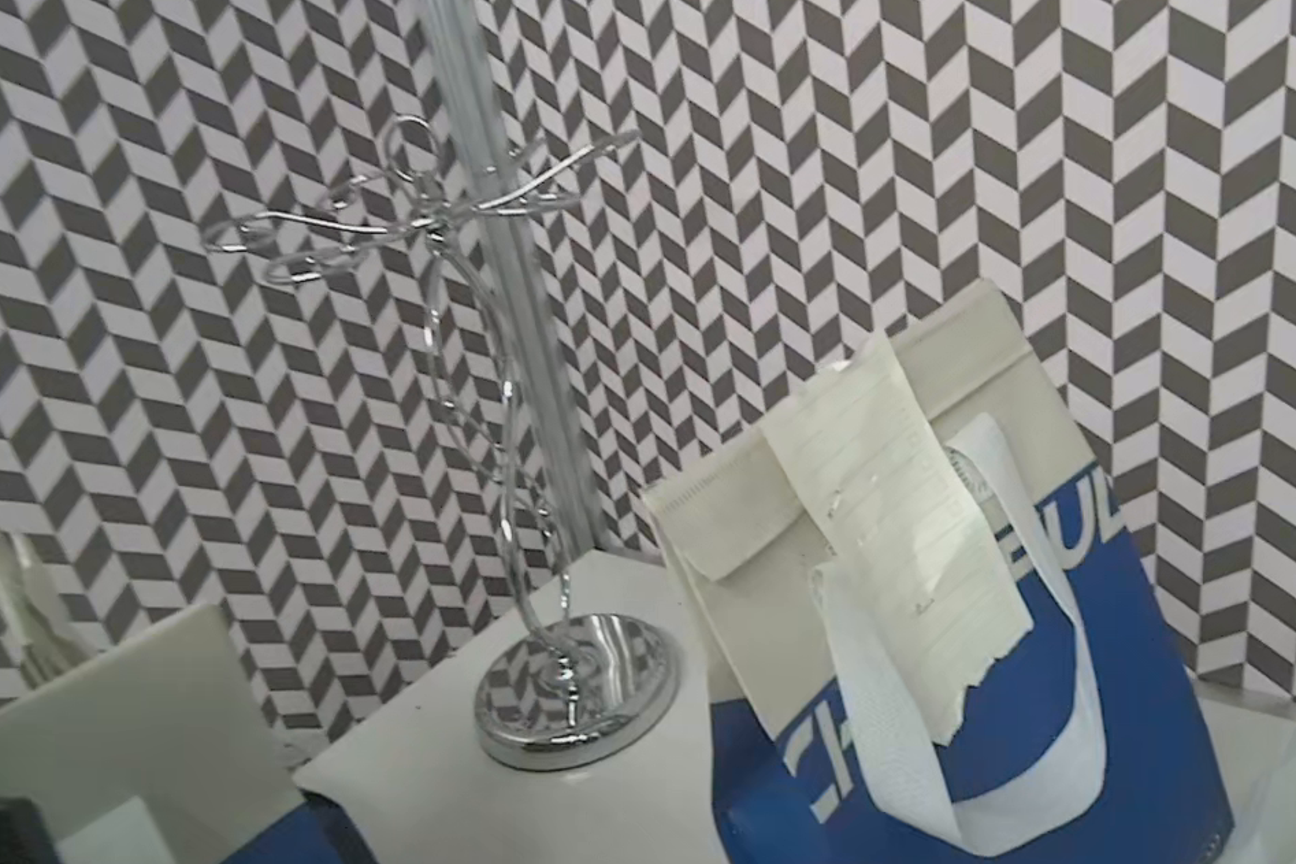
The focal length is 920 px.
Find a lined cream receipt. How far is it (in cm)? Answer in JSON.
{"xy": [894, 510], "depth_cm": 34.8}
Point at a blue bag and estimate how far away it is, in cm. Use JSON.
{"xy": [902, 675], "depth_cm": 33.3}
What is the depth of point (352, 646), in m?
0.758
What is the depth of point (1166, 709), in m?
0.411
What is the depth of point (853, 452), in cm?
34.4
